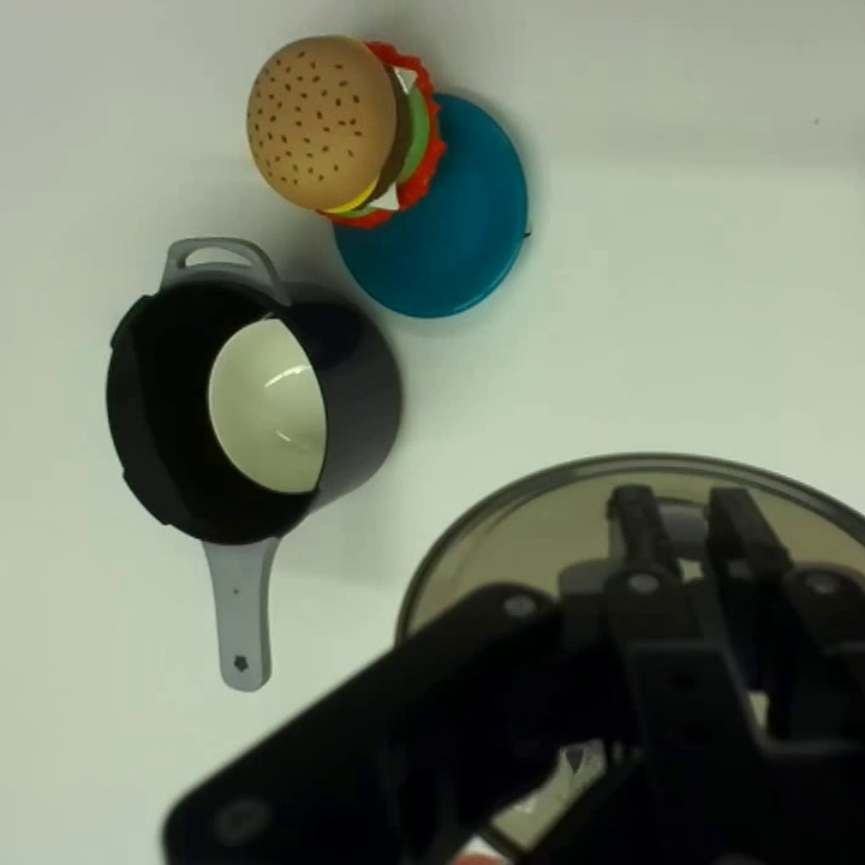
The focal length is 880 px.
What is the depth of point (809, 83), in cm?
35.0
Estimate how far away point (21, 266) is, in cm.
50.1
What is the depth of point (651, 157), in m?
0.38
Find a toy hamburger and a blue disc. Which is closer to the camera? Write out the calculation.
Toy hamburger: at (344, 106), depth ≈ 35.0 cm
Blue disc: at (429, 260), depth ≈ 41.3 cm
Compare the depths: 35.0 < 41.3
Closer: toy hamburger
